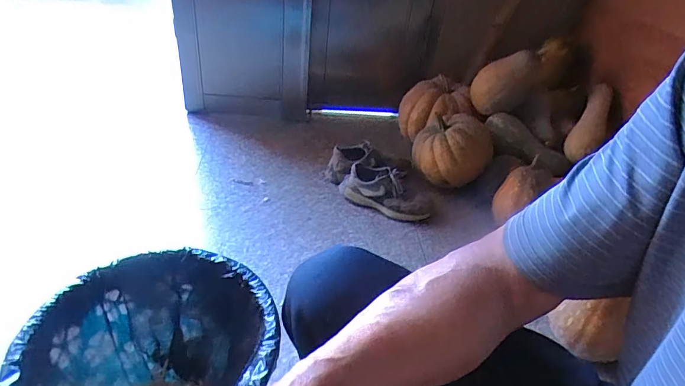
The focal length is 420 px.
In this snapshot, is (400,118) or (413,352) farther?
(400,118)

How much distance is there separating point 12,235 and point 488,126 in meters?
1.547

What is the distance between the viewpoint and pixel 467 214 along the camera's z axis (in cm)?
114.4

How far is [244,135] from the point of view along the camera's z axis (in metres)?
1.331

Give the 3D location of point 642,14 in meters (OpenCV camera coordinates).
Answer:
(0.835, -0.497, 1.184)

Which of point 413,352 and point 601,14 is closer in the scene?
point 413,352

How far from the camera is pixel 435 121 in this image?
1218 millimetres

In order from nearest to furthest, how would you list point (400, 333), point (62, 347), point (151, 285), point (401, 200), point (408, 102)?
point (400, 333) → point (62, 347) → point (151, 285) → point (401, 200) → point (408, 102)

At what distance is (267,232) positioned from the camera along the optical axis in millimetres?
1053

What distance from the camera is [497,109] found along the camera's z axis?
1249 millimetres

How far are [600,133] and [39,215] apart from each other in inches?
71.51

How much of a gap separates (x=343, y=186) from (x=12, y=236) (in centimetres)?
108.7

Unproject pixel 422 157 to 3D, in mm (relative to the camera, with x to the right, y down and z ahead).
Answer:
(224, -101, 1194)

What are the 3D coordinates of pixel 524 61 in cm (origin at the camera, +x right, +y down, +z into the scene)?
(52.6, -37.9, 122.4)

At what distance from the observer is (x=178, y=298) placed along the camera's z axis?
60.8cm

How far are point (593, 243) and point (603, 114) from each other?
42.70 inches

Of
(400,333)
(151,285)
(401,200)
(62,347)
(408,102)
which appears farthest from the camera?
(408,102)

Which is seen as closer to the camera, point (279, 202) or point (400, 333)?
point (400, 333)

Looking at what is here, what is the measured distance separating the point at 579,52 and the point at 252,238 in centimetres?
107.3

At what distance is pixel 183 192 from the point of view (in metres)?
1.332

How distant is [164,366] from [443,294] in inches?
20.00

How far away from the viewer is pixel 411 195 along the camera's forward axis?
1.147m

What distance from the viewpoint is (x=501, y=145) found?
48.46 inches
